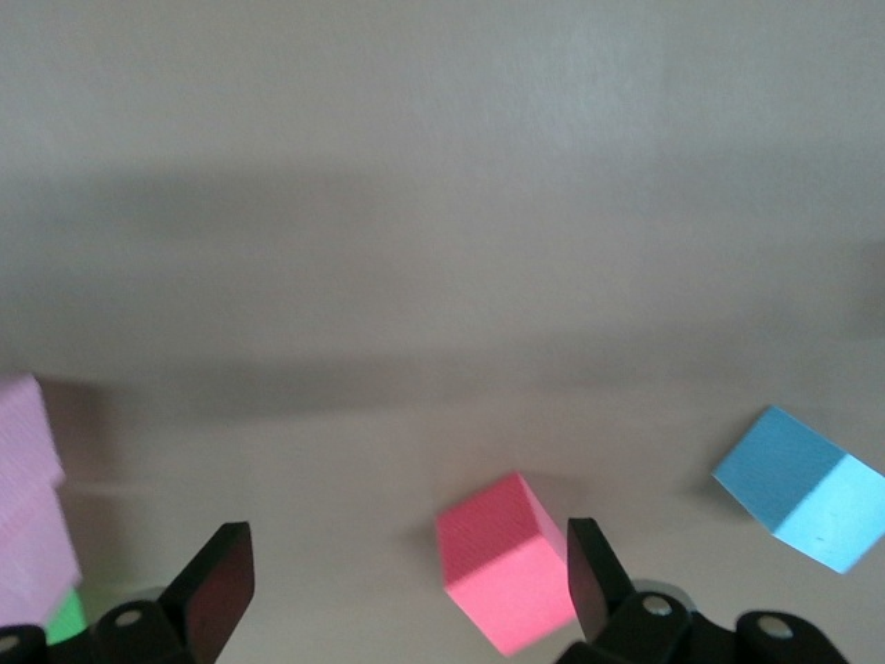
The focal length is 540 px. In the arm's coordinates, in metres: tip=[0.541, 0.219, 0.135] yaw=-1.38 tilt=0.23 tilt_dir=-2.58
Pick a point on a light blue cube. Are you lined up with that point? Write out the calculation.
Light blue cube: pixel (802, 487)
Where the gripper would land: (401, 362)
Gap right in the image ~ 0.214 m
Gap up in the image ~ -0.065 m
Image right, in the arm's axes = (cos(yaw), sin(yaw)) = (cos(-1.38), sin(-1.38)) = (0.190, -0.982)
Image up, in the arm's axes = (-sin(yaw), cos(yaw)) = (0.982, 0.190)
Move = gap right * image right + gap up * image up = 0.214 * (0.190, -0.982) + (-0.065) * (0.982, 0.190) = (-0.023, -0.222) m
Goal = tip + move = (0.541, 0.219) + (-0.023, -0.222) = (0.518, -0.003) m
Distance to move = sqrt((-0.023)**2 + (-0.222)**2) = 0.223 m
Lined up (within 0.02 m)? 0.223 >= 0.02, so no
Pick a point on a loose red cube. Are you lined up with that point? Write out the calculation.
Loose red cube: pixel (505, 560)
Where the gripper would land: (401, 362)
Gap right in the image ~ 0.048 m
Gap up in the image ~ -0.092 m
Image right, in the arm's axes = (cos(yaw), sin(yaw)) = (cos(-1.38), sin(-1.38)) = (0.190, -0.982)
Image up, in the arm's axes = (-sin(yaw), cos(yaw)) = (0.982, 0.190)
Move = gap right * image right + gap up * image up = 0.048 * (0.190, -0.982) + (-0.092) * (0.982, 0.190) = (-0.081, -0.065) m
Goal = tip + move = (0.541, 0.219) + (-0.081, -0.065) = (0.460, 0.154) m
Distance to move = sqrt((-0.081)**2 + (-0.065)**2) = 0.104 m
Lined up (within 0.02 m)? 0.104 >= 0.02, so no
